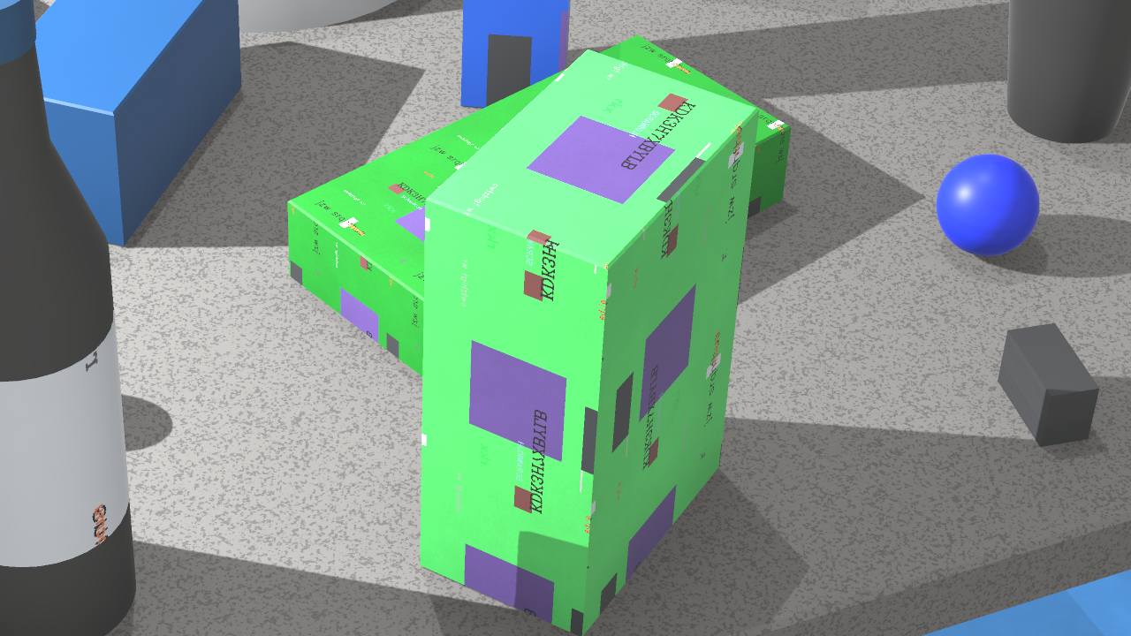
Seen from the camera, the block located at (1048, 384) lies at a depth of 0.915 meters.
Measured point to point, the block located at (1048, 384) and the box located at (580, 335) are 0.225 meters apart.
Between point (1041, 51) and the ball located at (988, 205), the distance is 0.097 meters.
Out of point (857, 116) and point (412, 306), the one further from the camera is point (857, 116).
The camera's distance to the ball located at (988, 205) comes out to 0.986 meters.
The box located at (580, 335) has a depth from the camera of 0.766 meters.
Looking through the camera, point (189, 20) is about 1.006 meters away.
